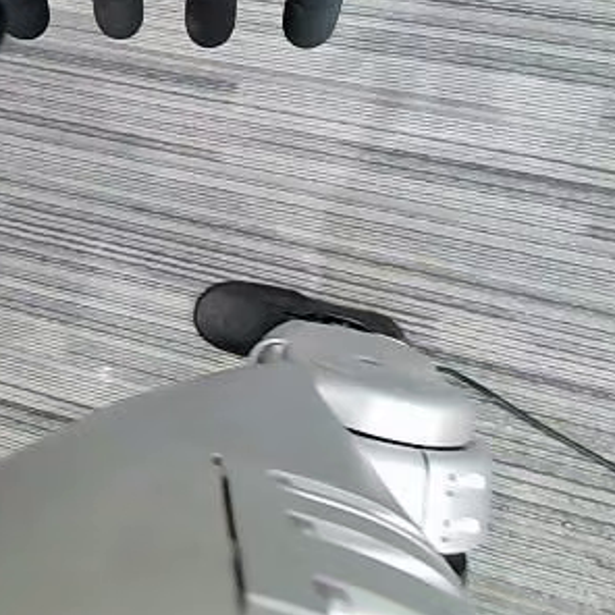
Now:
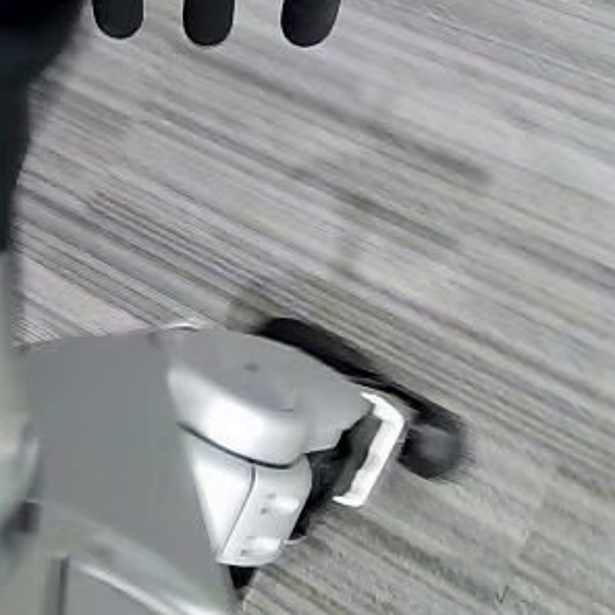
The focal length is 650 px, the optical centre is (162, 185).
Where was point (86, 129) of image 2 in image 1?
out of view
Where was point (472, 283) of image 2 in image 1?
[257, 218]
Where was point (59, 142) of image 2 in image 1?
out of view
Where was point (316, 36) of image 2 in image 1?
on the gripper
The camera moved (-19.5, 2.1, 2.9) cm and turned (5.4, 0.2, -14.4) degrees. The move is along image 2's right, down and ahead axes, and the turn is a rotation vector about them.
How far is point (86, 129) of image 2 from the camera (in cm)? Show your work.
In image 1: out of view, so can't triangulate
Depth ~ 64.2 cm
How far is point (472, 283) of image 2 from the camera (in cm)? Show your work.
In image 1: (257, 218)
Lens distortion: small
Without the rotation = (257, 218) rotated by (-5.4, -0.2, 14.4) degrees = (237, 302)
Shift in x = 237 - 472 = -235 px
Pixels from centre = 237 - 162 = 75 px
Depth = (focal length * move right - pixels from centre * move ahead) / shift = (650 * (-19.5) - 75 * 2.9) / (-235) = (-12675 - 217.5) / (-235) = -12892.5 / (-235) = 54.9 cm
